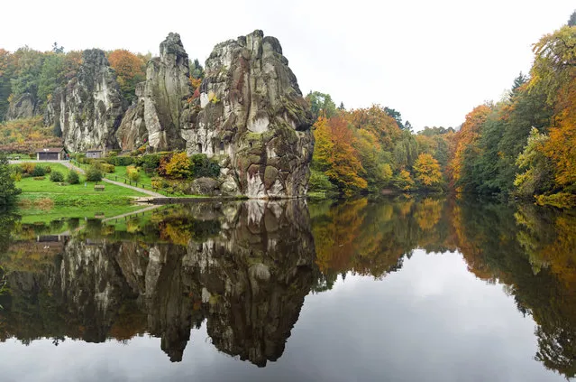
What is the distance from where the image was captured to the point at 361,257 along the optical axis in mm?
16406

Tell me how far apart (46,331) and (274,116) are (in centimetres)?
5399

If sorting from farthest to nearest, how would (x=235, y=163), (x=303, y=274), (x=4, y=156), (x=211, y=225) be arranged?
(x=235, y=163) → (x=4, y=156) → (x=211, y=225) → (x=303, y=274)

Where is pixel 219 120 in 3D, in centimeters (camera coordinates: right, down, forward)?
(-1116, -1146, 6097)

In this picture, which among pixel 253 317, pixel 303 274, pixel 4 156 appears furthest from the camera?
pixel 4 156

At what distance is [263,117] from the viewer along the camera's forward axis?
59.2 meters

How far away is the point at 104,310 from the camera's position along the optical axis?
32.4 feet

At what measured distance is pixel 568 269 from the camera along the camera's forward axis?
1311 centimetres

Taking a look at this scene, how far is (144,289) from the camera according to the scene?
37.7 feet

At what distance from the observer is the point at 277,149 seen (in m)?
56.7

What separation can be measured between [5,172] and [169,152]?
2783 centimetres

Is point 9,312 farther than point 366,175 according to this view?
No

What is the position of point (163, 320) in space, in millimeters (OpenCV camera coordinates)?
(-3060, 3170, 9203)

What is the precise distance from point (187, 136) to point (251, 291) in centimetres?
5775

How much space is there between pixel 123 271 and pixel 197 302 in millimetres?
4778

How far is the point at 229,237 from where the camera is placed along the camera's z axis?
20547mm

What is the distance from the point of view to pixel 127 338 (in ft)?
27.8

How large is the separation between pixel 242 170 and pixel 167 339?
48.8 metres

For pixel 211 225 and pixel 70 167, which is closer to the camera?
pixel 211 225

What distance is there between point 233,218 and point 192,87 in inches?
2143

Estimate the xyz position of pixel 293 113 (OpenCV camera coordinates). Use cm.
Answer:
(87, -1254, 6053)

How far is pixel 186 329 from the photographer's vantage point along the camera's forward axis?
28.7ft

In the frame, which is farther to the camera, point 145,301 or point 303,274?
point 303,274
